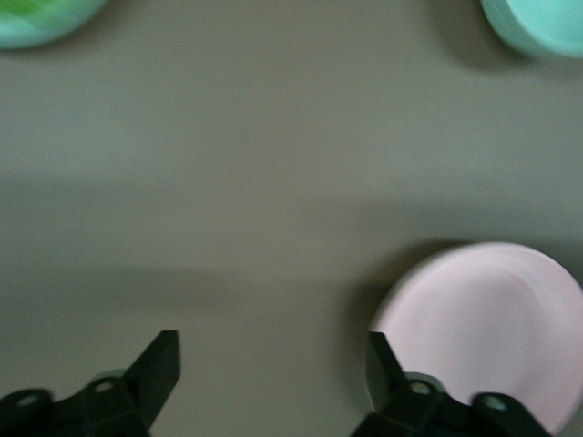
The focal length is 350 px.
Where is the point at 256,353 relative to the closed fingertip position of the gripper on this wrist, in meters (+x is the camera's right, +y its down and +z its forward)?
(-0.022, 0.050, 0.138)

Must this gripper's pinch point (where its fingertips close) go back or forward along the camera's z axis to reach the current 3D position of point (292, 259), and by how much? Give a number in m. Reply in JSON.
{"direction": "forward", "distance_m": 0.130}

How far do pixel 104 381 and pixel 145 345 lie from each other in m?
0.196

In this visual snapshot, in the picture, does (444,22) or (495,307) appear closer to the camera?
(444,22)

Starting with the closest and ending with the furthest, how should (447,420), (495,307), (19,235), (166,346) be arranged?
(447,420)
(166,346)
(19,235)
(495,307)

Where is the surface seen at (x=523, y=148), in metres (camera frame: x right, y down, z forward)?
(0.197, -0.063, 0.301)

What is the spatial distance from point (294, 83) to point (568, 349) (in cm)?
32.5

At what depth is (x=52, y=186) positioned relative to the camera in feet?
0.890

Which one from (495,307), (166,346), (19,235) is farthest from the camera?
(495,307)

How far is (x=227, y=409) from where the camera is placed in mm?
306

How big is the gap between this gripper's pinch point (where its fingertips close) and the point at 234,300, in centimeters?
13.6

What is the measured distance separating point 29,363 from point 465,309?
1.198 feet

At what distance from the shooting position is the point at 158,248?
28.4 cm

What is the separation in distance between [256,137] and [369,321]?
0.183 meters

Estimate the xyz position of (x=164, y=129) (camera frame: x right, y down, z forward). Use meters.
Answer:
(-0.101, -0.072, 0.273)

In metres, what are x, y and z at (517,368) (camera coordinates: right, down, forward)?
(0.199, 0.130, 0.312)

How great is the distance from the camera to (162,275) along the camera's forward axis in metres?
0.287

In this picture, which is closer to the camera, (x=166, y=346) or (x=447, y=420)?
(x=447, y=420)

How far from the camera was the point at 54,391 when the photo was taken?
0.289m

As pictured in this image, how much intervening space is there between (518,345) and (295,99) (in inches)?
11.32

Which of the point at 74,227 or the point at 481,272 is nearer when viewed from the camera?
the point at 74,227

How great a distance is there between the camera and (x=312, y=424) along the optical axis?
31.4cm

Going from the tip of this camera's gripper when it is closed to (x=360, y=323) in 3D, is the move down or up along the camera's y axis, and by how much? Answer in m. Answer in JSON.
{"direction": "down", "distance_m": 0.026}

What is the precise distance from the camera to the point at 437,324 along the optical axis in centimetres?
30.2

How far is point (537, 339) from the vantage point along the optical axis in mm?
308

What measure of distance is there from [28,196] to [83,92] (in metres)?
0.091

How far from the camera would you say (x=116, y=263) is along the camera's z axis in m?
0.282
